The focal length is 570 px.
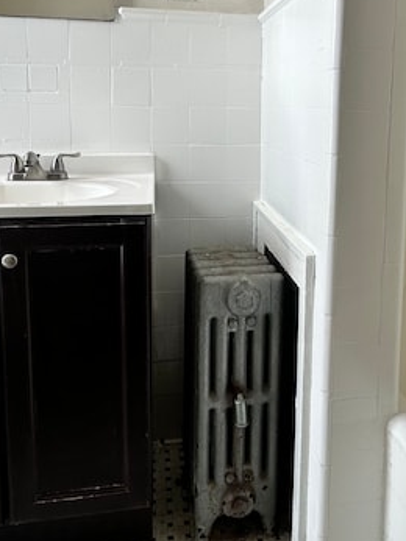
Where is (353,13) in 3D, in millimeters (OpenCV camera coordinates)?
(293, -504, 1009)

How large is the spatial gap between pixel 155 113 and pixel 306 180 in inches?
26.7

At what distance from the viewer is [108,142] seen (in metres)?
1.78

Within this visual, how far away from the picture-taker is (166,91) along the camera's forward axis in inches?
68.8

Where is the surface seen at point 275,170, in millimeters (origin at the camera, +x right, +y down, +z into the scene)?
(218, -307, 1637)

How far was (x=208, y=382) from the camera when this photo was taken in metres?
1.52

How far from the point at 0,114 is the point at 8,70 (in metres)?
0.13

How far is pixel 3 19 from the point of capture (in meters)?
1.65

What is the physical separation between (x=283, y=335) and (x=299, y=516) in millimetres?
419

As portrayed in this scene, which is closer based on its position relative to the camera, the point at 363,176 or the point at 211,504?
the point at 363,176

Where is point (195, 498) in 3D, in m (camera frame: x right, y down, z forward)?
(-0.01, 0.57, 1.63)

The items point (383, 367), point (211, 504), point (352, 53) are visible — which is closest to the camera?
point (352, 53)

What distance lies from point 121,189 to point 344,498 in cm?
91

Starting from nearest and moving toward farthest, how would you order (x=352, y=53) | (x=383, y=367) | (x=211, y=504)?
1. (x=352, y=53)
2. (x=383, y=367)
3. (x=211, y=504)

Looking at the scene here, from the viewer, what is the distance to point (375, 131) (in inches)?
42.7

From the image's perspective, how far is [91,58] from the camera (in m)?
1.70

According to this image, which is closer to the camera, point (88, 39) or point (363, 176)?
point (363, 176)

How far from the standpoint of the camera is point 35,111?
1.74 m

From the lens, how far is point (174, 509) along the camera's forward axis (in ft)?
5.89

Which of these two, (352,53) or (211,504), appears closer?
(352,53)

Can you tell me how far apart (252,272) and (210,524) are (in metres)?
0.66

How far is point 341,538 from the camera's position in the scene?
134cm

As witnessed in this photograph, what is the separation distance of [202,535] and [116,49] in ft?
4.56
